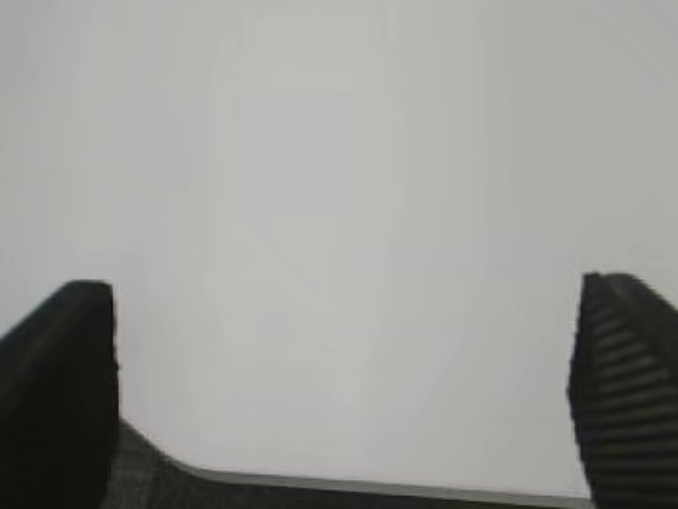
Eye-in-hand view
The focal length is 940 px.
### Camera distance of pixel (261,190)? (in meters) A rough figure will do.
roughly 0.36 m

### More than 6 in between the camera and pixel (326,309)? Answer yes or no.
yes

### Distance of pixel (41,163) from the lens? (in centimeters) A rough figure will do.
roughly 37 cm

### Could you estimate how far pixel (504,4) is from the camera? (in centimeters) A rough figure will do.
roughly 39 cm

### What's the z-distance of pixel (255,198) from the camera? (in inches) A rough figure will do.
roughly 14 in

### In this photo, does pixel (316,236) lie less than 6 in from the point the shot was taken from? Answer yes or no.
no

